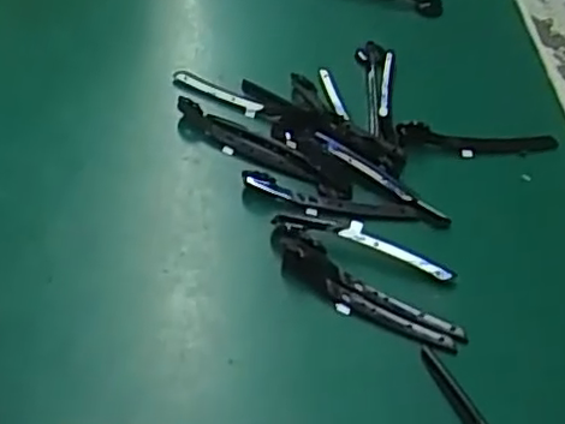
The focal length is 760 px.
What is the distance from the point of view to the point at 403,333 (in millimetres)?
287

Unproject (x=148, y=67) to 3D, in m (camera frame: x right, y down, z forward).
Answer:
(-0.066, -0.071, 0.368)

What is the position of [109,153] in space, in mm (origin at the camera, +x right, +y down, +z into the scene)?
(-77, -26, 333)

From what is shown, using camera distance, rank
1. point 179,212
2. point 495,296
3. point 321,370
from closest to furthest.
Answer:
point 321,370, point 179,212, point 495,296

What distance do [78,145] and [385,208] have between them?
0.454 feet

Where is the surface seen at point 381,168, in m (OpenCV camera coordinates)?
(0.042, -0.019, 0.328)

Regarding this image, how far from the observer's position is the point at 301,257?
29.6 centimetres

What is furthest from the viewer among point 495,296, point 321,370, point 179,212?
point 495,296

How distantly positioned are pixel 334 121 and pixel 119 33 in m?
0.129

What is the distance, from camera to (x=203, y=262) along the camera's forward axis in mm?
300

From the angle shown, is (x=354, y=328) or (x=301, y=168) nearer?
(x=354, y=328)

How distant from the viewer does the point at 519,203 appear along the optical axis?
0.342 meters

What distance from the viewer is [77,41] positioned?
381 mm

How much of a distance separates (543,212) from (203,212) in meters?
0.150

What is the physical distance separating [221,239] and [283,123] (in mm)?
68

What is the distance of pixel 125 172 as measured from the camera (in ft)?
1.072

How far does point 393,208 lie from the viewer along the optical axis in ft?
1.047

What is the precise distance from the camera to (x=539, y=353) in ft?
1.168

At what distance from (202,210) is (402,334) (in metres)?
0.094

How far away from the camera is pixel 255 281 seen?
11.88 inches

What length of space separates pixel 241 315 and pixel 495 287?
126mm

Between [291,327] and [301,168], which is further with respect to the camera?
[301,168]
